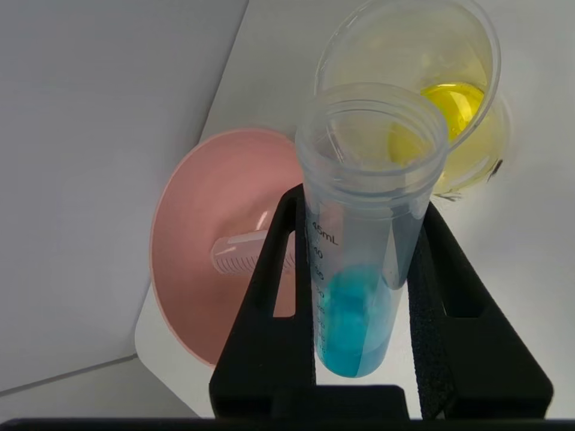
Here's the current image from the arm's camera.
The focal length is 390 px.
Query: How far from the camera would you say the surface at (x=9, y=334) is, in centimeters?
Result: 29.8 cm
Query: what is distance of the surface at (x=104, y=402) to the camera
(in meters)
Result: 0.400 m
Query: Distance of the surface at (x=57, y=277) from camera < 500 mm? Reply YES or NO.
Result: YES
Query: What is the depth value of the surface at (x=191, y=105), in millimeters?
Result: 346 mm
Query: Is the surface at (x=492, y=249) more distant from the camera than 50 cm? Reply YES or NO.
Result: NO
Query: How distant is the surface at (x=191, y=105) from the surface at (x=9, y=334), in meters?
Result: 0.223 m
